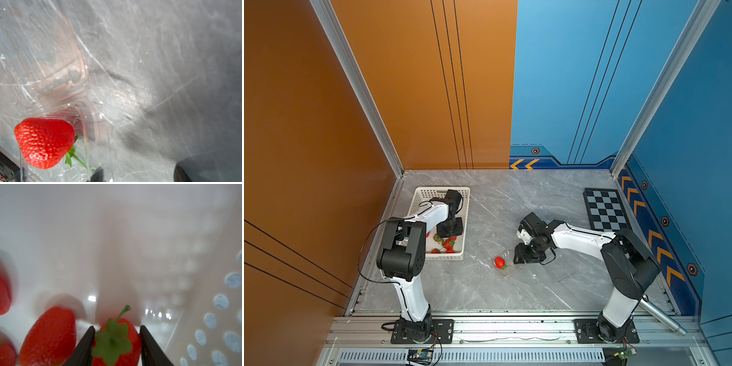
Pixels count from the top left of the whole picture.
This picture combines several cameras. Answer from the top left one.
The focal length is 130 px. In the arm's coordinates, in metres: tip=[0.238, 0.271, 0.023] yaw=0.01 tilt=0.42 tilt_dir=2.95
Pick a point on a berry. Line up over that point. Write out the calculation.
Berry: pixel (45, 142)
Going straight down, the gripper lands at: (145, 162)
Error right in the image: about -0.075 m
Error up in the image: about 0.016 m
Image right, in the arm's axes = (cos(yaw), sin(yaw)) = (cos(0.01), sin(0.01)) = (1.000, 0.010)
Image up, in the arm's axes = (-sin(yaw), cos(yaw)) = (-0.010, 1.000)
Move = error right * image right + error up * image up = -0.075 * (1.000, 0.010) + 0.016 * (-0.010, 1.000) = (-0.075, 0.015) m
Target = tip + move = (0.238, 0.271) + (-0.075, 0.015) = (0.163, 0.286) m
Length of the move = sqrt((-0.075)^2 + 0.015^2) = 0.076 m
Lined up to begin with (within 0.02 m)? 0.076 >= 0.02, so no
